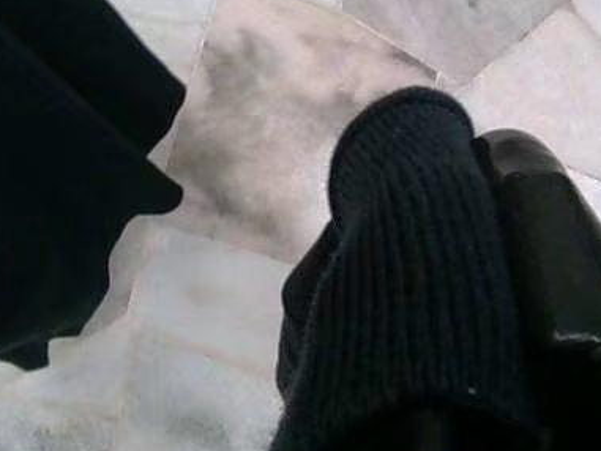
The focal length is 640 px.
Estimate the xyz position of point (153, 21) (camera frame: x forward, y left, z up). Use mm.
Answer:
(871, 197, 276)

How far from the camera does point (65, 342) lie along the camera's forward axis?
751mm

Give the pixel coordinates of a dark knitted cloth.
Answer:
[409, 268]

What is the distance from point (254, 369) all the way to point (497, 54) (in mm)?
480

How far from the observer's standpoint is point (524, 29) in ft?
2.563

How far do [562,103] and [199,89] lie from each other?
1.495ft

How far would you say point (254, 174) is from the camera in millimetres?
776

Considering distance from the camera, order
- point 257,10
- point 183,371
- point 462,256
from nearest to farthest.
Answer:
point 462,256, point 183,371, point 257,10

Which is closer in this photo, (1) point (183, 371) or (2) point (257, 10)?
(1) point (183, 371)

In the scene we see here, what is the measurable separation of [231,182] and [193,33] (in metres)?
0.226

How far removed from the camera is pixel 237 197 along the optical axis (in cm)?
77.0

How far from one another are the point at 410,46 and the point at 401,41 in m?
0.014

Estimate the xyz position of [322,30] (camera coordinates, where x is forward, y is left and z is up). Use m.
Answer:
(0.826, -0.029, 0.255)

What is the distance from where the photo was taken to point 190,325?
733 mm

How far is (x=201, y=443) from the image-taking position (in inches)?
27.38

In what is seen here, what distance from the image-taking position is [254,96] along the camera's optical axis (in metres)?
0.811

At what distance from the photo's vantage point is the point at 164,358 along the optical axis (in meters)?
0.727

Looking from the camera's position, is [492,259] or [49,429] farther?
[49,429]
